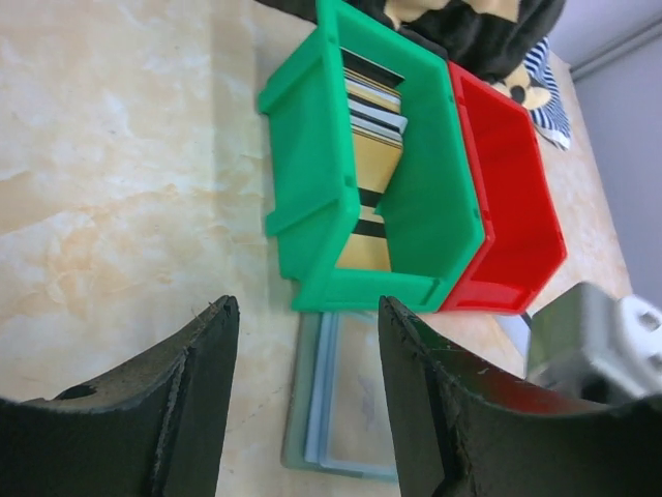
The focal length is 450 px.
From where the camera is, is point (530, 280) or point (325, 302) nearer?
point (325, 302)

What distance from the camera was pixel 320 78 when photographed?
0.256m

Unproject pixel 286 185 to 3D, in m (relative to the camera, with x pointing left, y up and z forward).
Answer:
(0.029, 0.040, 0.283)

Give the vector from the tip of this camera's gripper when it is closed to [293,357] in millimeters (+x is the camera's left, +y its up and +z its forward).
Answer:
(15, -47, 120)

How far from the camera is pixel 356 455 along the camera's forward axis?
0.887ft

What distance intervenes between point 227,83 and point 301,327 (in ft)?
0.554

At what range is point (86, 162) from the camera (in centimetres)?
22.1

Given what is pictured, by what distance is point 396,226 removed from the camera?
0.343 meters

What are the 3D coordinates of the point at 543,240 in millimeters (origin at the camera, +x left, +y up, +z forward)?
(-177, 7, 381)

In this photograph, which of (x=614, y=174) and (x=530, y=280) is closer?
(x=530, y=280)

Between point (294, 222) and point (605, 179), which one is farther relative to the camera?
point (605, 179)

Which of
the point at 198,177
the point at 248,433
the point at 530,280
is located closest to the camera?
the point at 248,433

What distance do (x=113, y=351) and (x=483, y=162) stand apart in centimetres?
35.1

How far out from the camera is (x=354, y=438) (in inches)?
10.69

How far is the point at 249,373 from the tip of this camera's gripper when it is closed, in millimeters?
117

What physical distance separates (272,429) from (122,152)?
17.3 centimetres

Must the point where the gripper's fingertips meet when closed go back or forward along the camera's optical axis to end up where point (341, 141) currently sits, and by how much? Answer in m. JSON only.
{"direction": "forward", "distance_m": 0.084}

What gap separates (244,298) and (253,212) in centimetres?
5.6

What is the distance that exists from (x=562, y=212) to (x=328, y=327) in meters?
0.448

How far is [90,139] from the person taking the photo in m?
0.226

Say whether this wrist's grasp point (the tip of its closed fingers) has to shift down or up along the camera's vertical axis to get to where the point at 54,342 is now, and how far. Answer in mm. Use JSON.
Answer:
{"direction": "down", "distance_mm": 22}

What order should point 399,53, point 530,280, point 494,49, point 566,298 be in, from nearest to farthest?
point 566,298
point 399,53
point 530,280
point 494,49

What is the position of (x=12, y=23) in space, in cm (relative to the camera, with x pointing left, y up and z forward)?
(16.2, 11.5, 21.7)

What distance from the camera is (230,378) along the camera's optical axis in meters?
0.129

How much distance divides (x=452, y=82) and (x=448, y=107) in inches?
1.06

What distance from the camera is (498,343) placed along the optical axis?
415mm

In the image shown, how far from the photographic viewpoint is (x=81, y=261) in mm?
207
